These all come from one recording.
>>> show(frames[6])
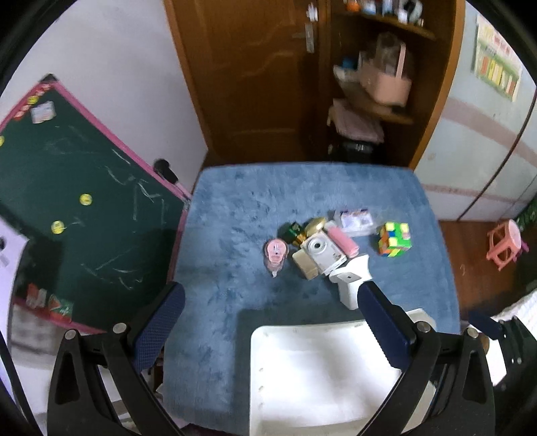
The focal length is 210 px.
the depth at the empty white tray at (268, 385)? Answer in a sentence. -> The empty white tray at (268, 385) is at a depth of 28.5 centimetres.
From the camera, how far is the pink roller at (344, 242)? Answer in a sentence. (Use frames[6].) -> From the lens, the pink roller at (344, 242) is about 36.4 centimetres away.
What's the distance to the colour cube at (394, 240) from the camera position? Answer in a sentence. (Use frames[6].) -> The camera sees the colour cube at (394, 240) at a depth of 35.5 centimetres.
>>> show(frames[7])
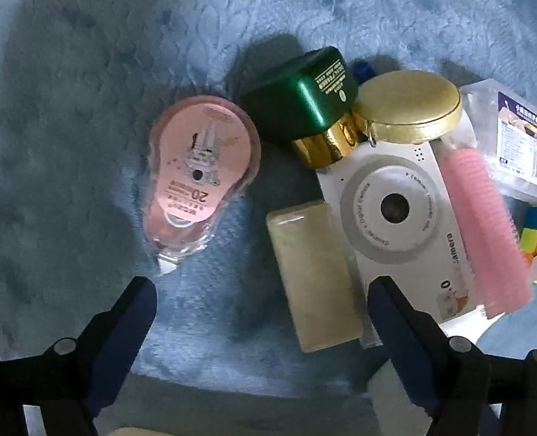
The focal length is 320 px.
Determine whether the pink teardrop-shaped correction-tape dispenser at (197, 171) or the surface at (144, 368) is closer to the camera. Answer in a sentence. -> Of the surface at (144, 368) and the pink teardrop-shaped correction-tape dispenser at (197, 171), the one nearer the lens is the pink teardrop-shaped correction-tape dispenser at (197, 171).
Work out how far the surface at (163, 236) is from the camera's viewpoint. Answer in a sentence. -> From the lens, the surface at (163, 236) is about 12.7 centimetres away.
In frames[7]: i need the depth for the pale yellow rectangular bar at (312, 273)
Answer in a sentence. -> Measured from the camera, the pale yellow rectangular bar at (312, 273) is 11.9 centimetres away.
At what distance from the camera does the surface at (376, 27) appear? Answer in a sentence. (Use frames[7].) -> The estimated depth of the surface at (376, 27) from the camera is 14.3 centimetres.
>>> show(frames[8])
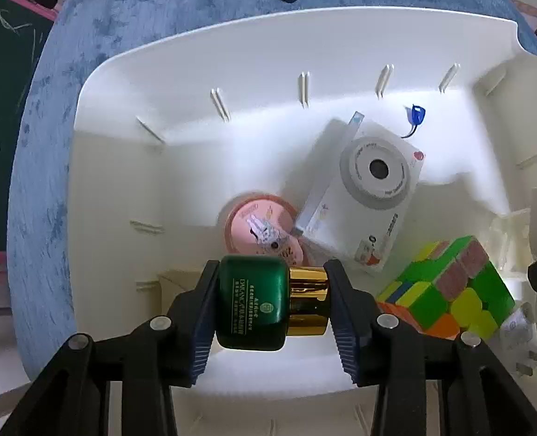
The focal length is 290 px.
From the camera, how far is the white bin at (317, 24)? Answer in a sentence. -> The white bin at (317, 24) has a depth from the camera of 12.0 centimetres.
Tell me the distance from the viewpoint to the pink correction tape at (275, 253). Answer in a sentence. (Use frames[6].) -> The distance from the camera to the pink correction tape at (275, 253) comes out to 40.5 centimetres.
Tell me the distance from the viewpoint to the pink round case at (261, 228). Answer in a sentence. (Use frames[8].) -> Along the camera's viewing axis, the pink round case at (261, 228) is 16.6 centimetres out.
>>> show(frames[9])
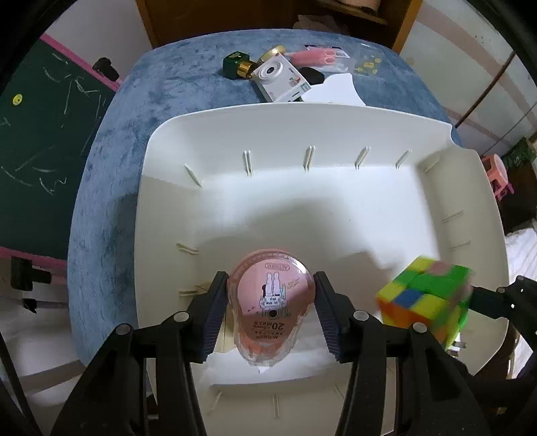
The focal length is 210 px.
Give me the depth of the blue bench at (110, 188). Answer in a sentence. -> From the viewpoint of this photo, the blue bench at (110, 188) is 19.8 centimetres away.
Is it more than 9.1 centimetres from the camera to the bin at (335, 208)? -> yes
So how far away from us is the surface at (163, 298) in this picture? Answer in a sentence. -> The surface at (163, 298) appears at a camera distance of 11.2 centimetres.
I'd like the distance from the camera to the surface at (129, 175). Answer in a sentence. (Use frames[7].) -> The z-distance from the camera to the surface at (129, 175) is 13.3 centimetres.
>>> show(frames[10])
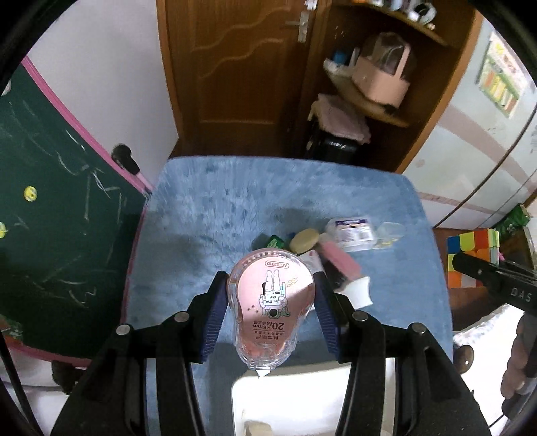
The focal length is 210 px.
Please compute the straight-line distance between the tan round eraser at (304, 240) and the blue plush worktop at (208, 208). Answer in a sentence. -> The 3D distance between the tan round eraser at (304, 240) and the blue plush worktop at (208, 208) comes to 18.8 centimetres.
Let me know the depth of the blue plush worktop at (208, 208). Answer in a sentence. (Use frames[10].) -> The blue plush worktop at (208, 208) sits 37.8 centimetres from the camera.
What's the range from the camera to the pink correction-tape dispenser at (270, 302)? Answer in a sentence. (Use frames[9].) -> The pink correction-tape dispenser at (270, 302) has a depth from the camera of 9.7 centimetres.
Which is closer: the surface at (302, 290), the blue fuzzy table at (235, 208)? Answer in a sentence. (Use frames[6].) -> When the surface at (302, 290) and the blue fuzzy table at (235, 208) are compared by distance to the camera, the closer is the surface at (302, 290).
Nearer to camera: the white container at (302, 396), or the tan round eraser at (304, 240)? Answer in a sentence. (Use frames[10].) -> Checking the white container at (302, 396) against the tan round eraser at (304, 240), the one with less depth is the white container.
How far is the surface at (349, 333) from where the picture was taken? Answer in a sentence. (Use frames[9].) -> The surface at (349, 333) appears at a camera distance of 6.8 centimetres.
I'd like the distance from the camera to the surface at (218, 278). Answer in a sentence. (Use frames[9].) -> Measured from the camera, the surface at (218, 278) is 10.6 centimetres away.
